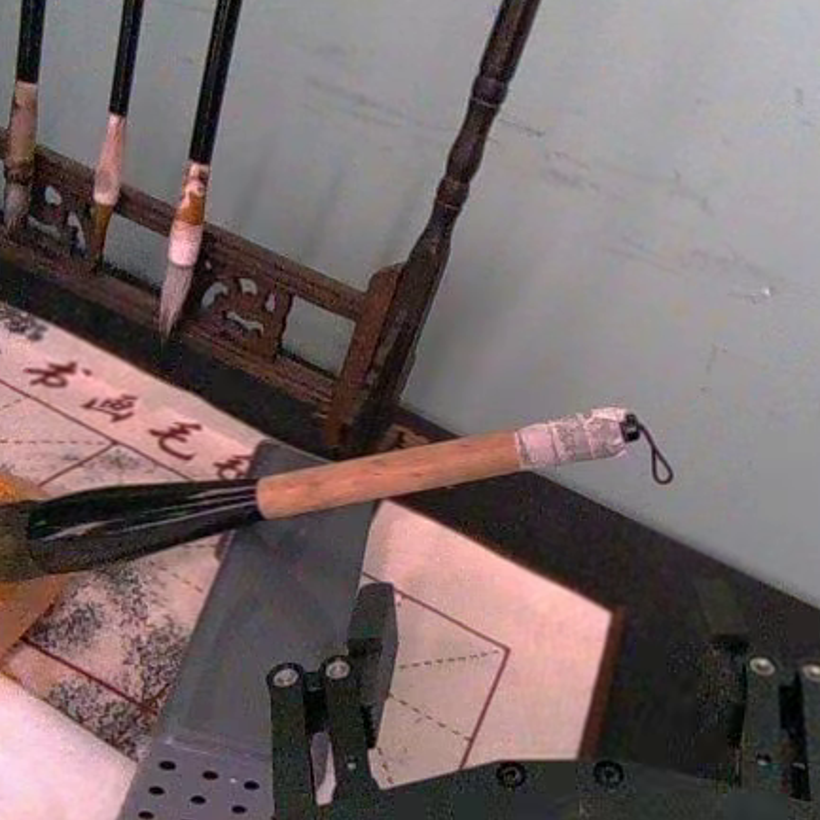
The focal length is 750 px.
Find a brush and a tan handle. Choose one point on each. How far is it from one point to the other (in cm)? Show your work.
Brush: at (16, 540), depth ≈ 23.0 cm
Tan handle: at (584, 436), depth ≈ 21.7 cm
Offset in the image plane ≈ 17.8 cm
Depth offset = 23.0 - 21.7 = 1.3 cm
Total distance = √(offset in the image plane² + depth offset²) = √(17.8² + 1.3²) = 17.8 cm
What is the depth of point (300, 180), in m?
0.43
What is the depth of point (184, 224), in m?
0.30
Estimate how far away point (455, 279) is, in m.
0.43
